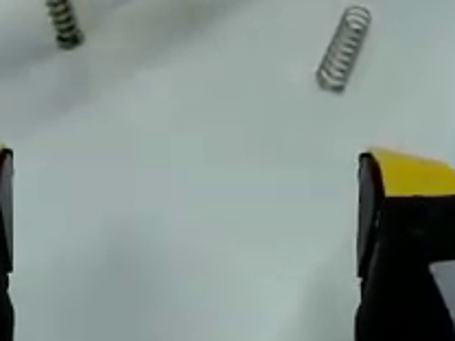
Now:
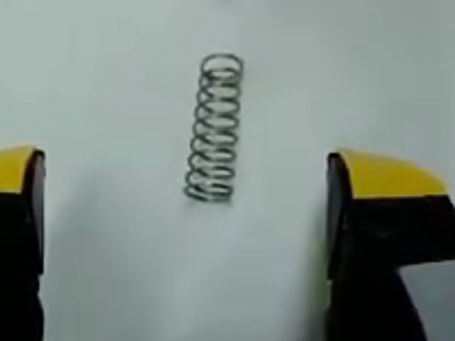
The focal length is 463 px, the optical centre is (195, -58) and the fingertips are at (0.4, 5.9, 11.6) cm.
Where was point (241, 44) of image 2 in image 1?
[374, 11]
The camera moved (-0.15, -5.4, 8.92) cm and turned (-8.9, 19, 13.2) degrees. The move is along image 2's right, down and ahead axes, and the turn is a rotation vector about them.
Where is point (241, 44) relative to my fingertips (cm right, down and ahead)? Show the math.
Match in image 1: (374, 11)
Lens distortion: large, but it mostly cancels out here
Without the rotation = (374, 11) rotated by (8.9, -19, -13.2) degrees = (215, -86)
Parallax in y = -86 - 44 = -130 px
Pixels from centre = -86 - (-58) = -28 px
Depth = (focal length · move down - pixels from centre · move ahead) / parallax = (463 · (-5.4) - (-28) · 8.92) / (-130) = (-2500.2 - (-249.76)) / (-130) = -2250.44 / (-130) = 17.3 cm
Right of the camera = (x - centre x) · depth / focal length = (241 - 195) · 17.3 / 463 = 1.7 cm
Down from the camera = (y - centre y) · depth / focal length = (44 - (-58)) · 17.3 / 463 = 3.8 cm
From the fingertips = (right, down, depth) - fingertips = (1.7, 3.8, 17.3) - (0.4, 5.9, 11.6) = (1.3, -2.1, 5.7) cm
Between the fingers? no
